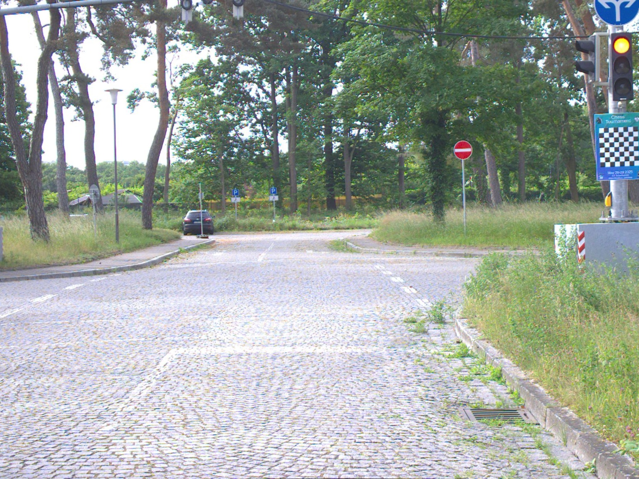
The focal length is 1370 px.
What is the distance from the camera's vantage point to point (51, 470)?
25.3 feet

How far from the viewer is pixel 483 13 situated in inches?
1903

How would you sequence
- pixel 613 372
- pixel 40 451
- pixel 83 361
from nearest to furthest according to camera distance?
pixel 40 451 < pixel 613 372 < pixel 83 361

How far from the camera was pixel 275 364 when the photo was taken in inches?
506

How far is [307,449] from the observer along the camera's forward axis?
27.5 feet

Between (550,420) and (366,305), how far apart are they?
9909 mm

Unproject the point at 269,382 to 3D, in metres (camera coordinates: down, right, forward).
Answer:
(1.20, -0.43, 11.61)

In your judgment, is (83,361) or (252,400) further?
(83,361)

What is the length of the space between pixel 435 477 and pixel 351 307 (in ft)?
38.5

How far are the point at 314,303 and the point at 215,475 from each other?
1266cm

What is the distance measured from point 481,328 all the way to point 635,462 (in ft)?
25.1

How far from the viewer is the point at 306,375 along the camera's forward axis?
11987 mm

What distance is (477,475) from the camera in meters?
7.75

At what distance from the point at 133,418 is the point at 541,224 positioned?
3199 cm

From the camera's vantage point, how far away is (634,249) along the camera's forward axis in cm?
1688

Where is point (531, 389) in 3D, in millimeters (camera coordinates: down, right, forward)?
(1197, 1698, 10939)

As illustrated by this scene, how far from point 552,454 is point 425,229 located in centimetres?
3888

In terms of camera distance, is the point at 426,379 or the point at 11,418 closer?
the point at 11,418

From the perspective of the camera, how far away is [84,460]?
8.09m

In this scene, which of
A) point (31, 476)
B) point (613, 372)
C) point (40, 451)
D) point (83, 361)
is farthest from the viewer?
point (83, 361)

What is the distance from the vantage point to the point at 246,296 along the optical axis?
71.9 feet

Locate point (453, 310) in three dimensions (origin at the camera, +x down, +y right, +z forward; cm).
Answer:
(96, 182, 1848)
